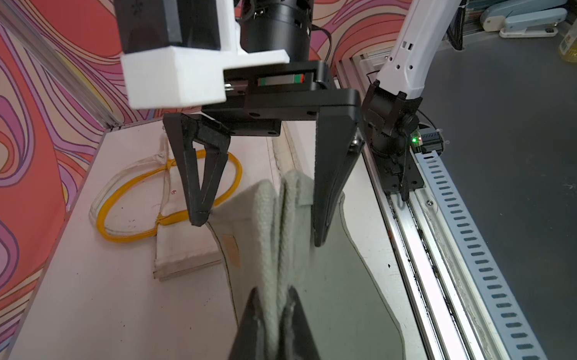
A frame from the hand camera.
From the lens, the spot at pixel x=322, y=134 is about 15.1 centimeters away.
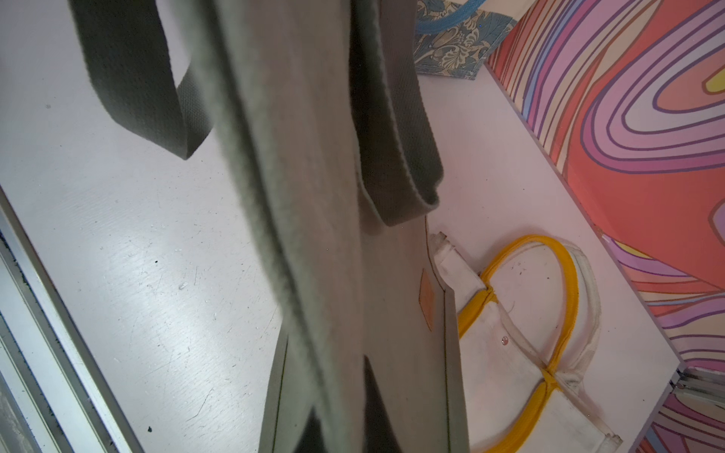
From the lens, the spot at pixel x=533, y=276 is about 42.2 centimeters away.
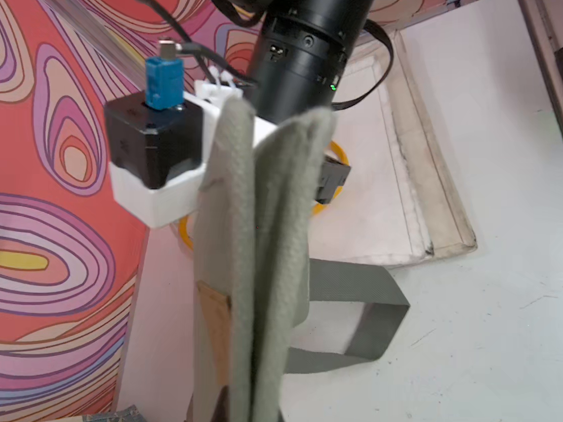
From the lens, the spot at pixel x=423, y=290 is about 45.9 centimeters away.
